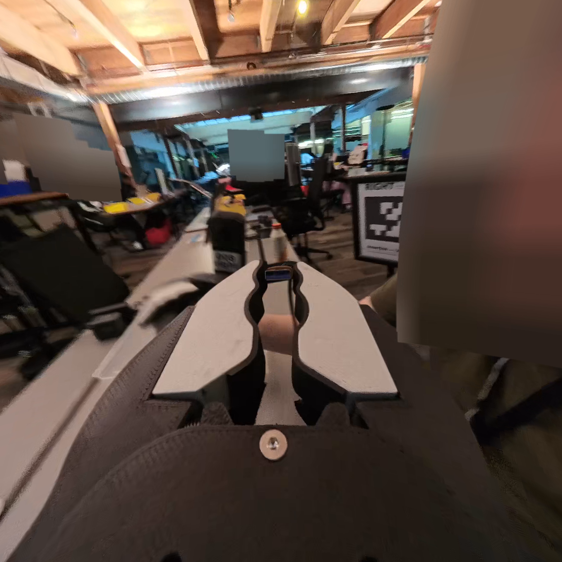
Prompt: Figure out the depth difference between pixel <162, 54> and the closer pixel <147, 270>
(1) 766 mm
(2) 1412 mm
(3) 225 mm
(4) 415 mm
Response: (2)

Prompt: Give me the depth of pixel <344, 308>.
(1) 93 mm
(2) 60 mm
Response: (1)

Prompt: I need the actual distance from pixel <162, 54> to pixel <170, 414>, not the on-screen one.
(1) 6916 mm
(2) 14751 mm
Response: (1)

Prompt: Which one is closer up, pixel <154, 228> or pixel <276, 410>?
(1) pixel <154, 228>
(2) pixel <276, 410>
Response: (2)

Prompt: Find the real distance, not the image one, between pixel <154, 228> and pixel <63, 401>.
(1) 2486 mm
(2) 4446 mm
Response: (2)

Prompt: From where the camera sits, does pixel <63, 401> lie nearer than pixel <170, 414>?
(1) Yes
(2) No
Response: (2)

